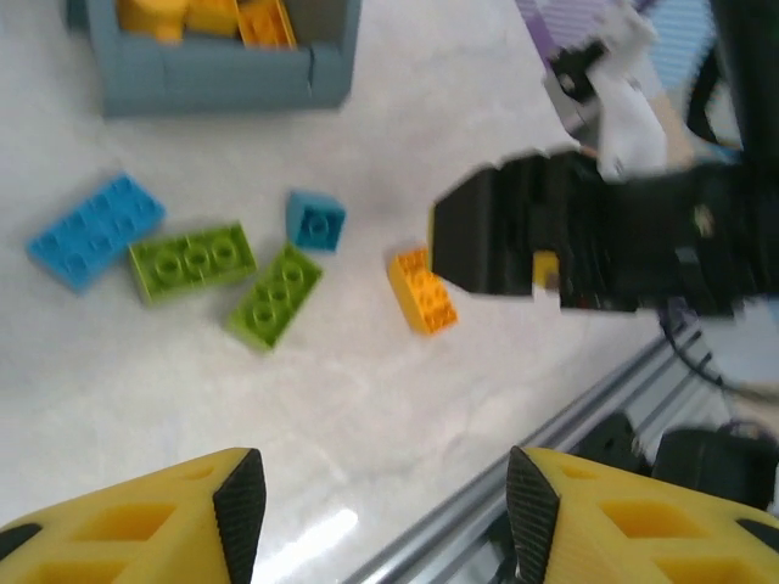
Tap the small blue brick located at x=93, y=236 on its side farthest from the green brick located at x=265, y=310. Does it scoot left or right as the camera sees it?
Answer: Right.
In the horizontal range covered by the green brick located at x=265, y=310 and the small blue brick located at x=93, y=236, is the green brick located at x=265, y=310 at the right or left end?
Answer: Right.
